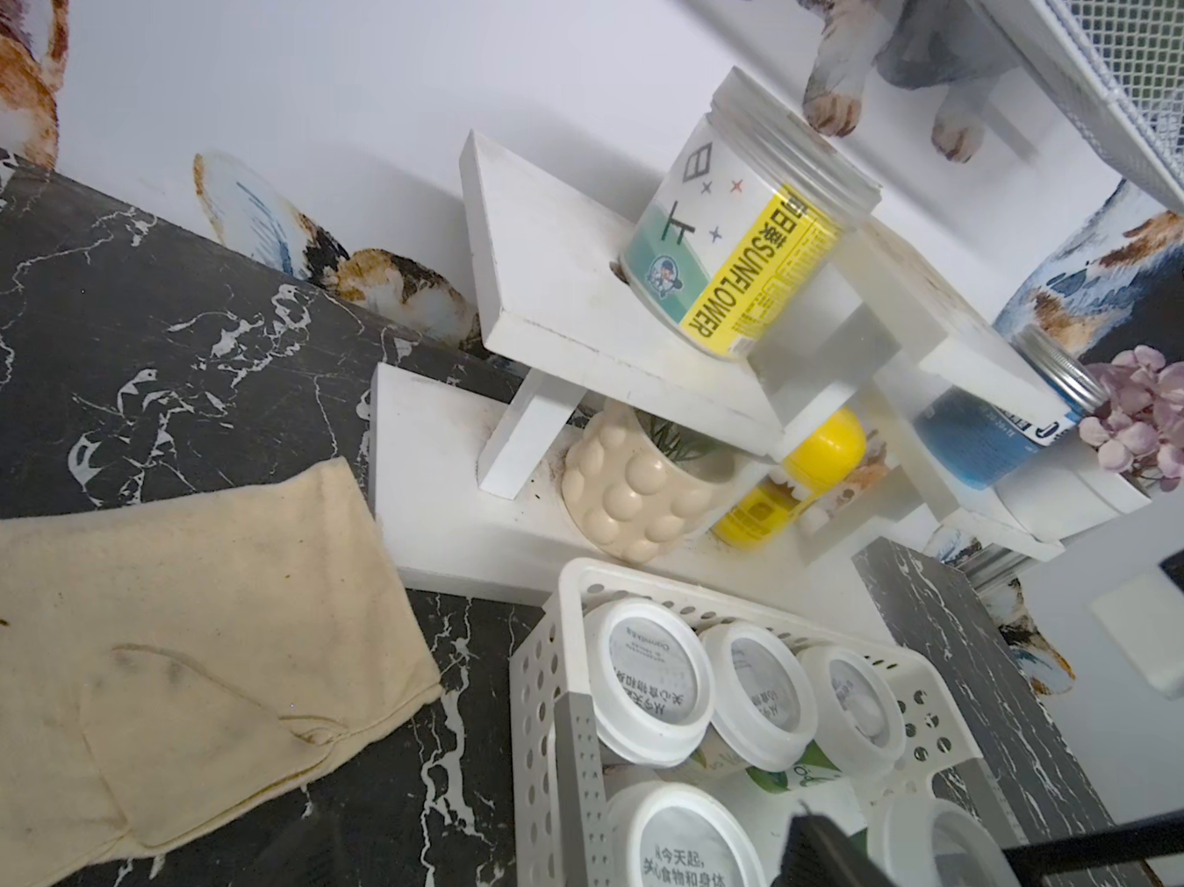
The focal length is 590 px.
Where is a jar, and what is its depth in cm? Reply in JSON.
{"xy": [758, 199], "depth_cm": 23.9}
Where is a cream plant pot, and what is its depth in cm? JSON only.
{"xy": [635, 502], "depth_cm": 35.4}
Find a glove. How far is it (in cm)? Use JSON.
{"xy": [27, 696], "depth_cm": 19.4}
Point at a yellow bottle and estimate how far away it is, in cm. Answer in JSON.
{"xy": [828, 454], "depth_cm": 41.6}
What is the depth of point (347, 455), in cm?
33.8
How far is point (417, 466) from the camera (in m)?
0.349
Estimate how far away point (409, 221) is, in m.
0.416
